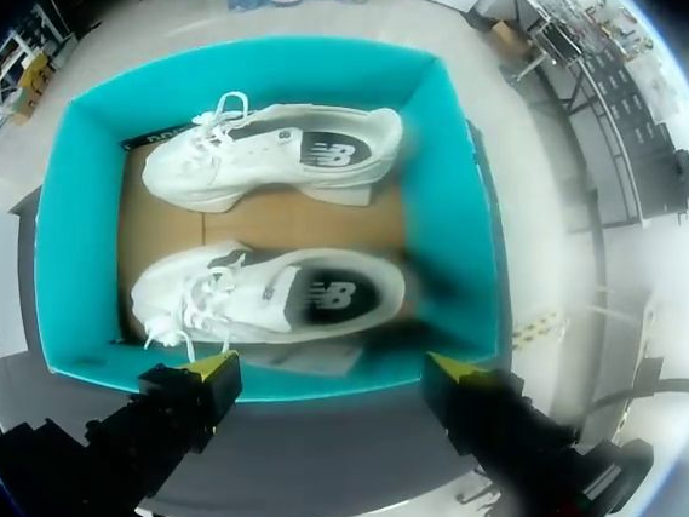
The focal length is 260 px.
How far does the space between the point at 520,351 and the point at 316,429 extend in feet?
5.119

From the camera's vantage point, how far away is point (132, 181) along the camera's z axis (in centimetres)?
25.2

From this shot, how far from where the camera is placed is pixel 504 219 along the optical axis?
1245 mm

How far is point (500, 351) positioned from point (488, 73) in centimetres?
211.9

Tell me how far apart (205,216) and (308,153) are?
0.476ft

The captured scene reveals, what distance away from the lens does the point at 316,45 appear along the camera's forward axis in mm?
170

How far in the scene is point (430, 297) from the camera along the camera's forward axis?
273 mm

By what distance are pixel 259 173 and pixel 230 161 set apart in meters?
0.029

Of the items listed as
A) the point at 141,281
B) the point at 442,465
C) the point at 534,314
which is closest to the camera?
the point at 141,281

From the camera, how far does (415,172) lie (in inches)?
10.89

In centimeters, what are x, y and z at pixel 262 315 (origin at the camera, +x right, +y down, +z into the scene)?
(-5.8, 4.0, 17.2)

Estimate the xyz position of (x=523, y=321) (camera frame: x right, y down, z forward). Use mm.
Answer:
(1119, 381, 1272)

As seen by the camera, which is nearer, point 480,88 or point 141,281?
point 141,281

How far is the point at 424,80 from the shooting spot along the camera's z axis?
21.9 cm

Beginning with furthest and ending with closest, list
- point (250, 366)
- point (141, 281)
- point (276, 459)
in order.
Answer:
1. point (276, 459)
2. point (141, 281)
3. point (250, 366)

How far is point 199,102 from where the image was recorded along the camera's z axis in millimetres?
214

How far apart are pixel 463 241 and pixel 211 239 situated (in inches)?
10.73

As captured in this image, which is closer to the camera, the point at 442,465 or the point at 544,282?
the point at 442,465

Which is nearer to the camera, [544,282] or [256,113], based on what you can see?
[256,113]

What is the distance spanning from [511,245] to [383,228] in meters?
1.311

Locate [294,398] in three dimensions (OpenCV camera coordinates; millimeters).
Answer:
(-30, 86, 139)

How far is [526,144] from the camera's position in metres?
1.370

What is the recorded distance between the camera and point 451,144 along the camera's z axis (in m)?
0.204
